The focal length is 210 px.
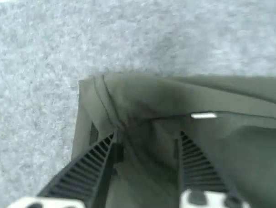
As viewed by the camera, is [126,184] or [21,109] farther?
[21,109]

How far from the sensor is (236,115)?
15.1 centimetres

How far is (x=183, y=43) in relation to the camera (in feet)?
0.596

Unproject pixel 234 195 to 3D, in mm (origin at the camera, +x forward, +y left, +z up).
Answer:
(77, -36, -34)

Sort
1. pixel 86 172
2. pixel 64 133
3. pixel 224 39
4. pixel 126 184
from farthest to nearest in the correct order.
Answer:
pixel 224 39 > pixel 64 133 > pixel 126 184 > pixel 86 172

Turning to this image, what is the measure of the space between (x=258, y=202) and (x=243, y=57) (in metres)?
0.112

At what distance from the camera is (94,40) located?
0.602 ft

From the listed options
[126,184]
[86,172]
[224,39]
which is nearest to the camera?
[86,172]

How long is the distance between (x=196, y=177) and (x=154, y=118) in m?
0.069

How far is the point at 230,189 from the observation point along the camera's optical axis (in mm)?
81

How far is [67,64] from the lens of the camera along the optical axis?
0.177 meters

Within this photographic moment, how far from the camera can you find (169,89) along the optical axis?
0.510 ft

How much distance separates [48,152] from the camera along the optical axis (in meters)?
0.156

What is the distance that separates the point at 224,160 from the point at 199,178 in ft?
0.208

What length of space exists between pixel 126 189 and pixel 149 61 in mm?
103

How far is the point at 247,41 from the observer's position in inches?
7.14

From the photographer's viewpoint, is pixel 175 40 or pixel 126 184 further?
pixel 175 40

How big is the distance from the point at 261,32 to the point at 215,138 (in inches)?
4.30

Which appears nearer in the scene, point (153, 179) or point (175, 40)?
point (153, 179)

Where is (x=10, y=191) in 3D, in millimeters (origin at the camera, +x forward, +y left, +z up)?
(148, 92, -63)

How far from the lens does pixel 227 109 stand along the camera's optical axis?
0.152 metres

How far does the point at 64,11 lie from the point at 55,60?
0.167 ft

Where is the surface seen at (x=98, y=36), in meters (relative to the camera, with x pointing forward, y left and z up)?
(0.184, 0.035, 0.061)
